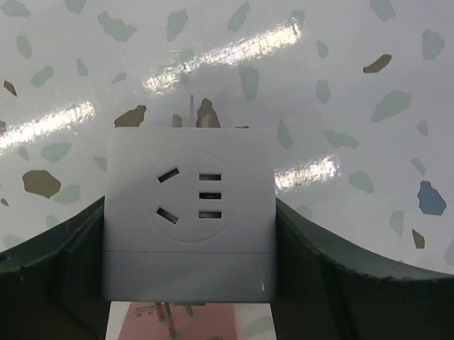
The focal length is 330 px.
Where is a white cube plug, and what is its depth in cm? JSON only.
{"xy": [189, 231], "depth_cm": 11.1}
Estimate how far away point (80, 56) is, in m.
0.164
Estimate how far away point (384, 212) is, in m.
0.175
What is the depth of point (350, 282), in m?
0.062
